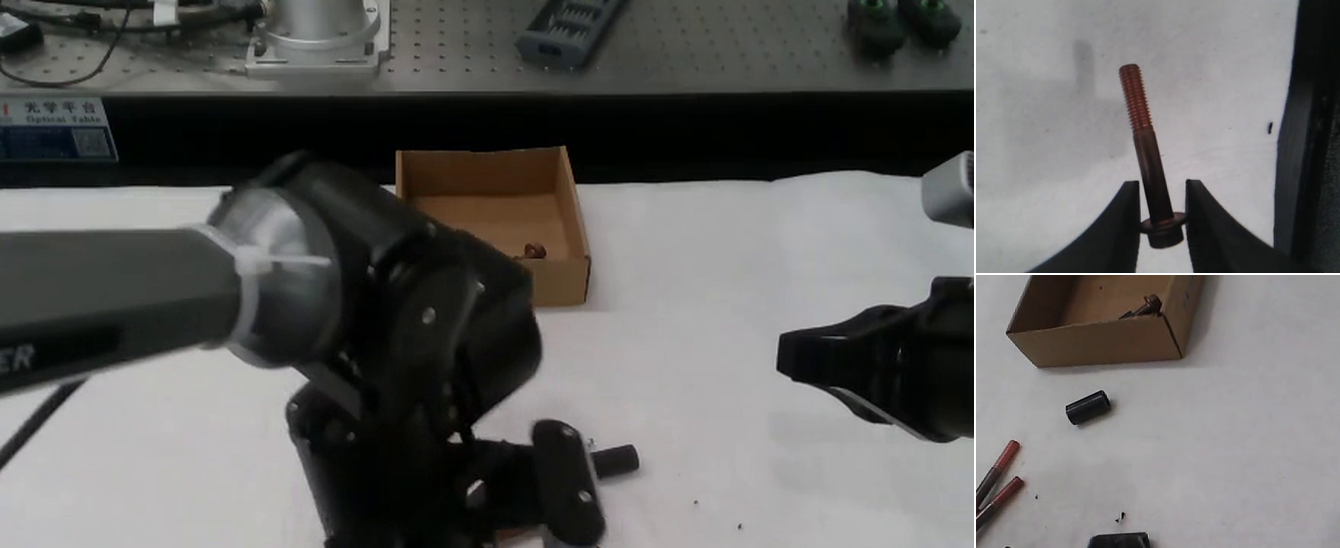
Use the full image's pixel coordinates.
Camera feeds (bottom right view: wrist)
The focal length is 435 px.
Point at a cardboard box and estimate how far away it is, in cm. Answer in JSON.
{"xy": [1092, 341], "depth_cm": 34.6}
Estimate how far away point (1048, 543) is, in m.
0.31
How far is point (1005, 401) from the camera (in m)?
0.40
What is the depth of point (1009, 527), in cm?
32.8
